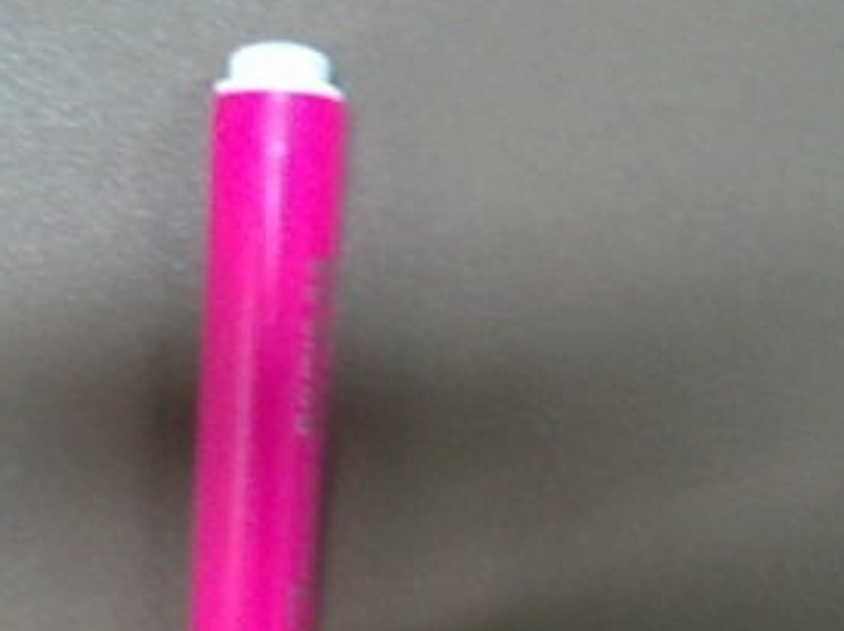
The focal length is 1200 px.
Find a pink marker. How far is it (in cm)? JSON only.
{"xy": [276, 112], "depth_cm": 12.5}
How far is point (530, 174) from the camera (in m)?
0.14
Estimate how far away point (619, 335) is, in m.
0.14
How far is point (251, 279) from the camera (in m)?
0.13
